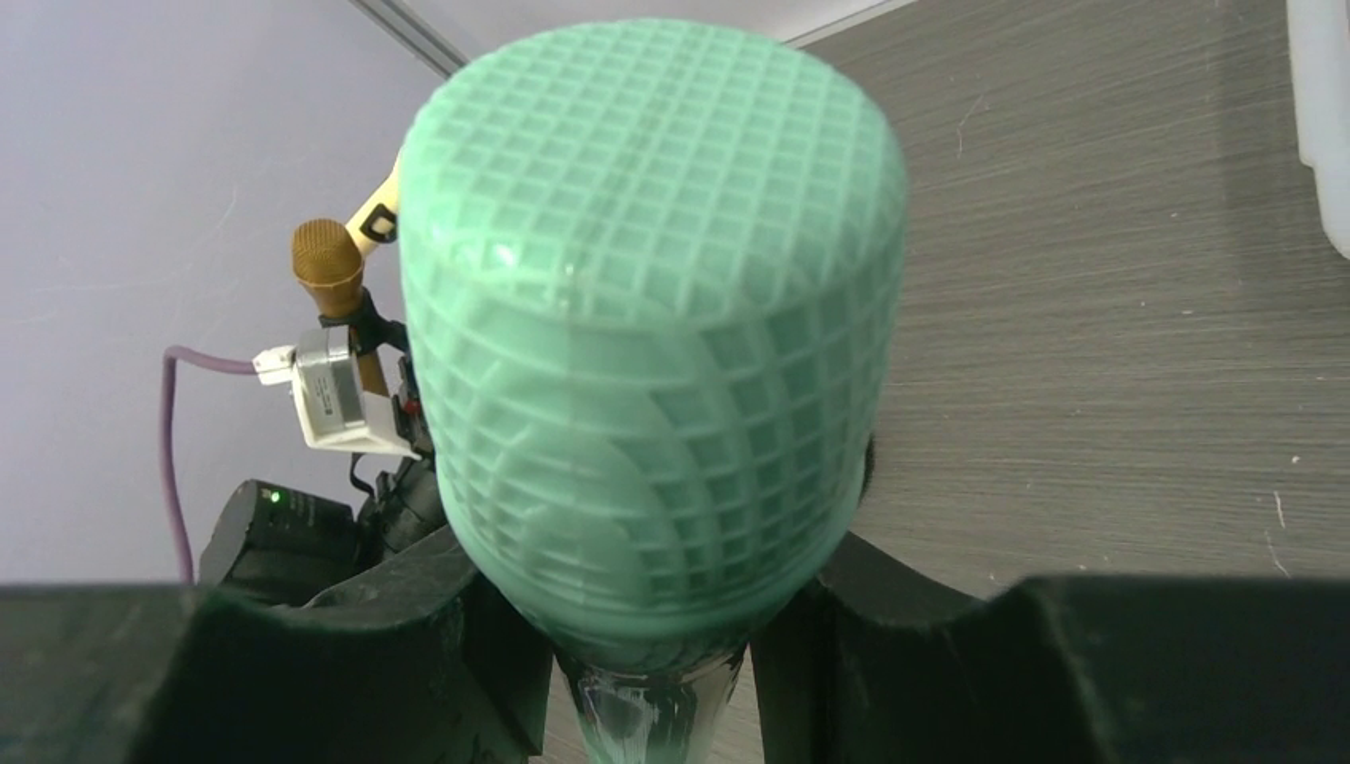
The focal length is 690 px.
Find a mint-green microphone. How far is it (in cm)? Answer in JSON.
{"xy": [653, 174], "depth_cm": 5.9}
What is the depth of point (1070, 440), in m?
0.38
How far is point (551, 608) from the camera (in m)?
0.07
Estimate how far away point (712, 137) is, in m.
0.06
